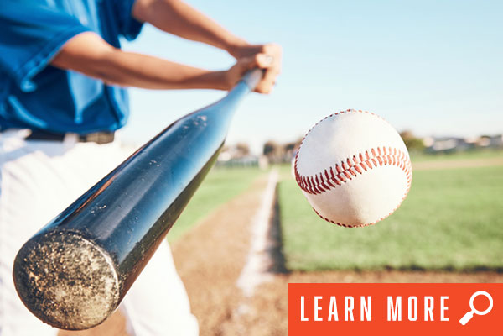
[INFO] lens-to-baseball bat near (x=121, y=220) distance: 481 mm
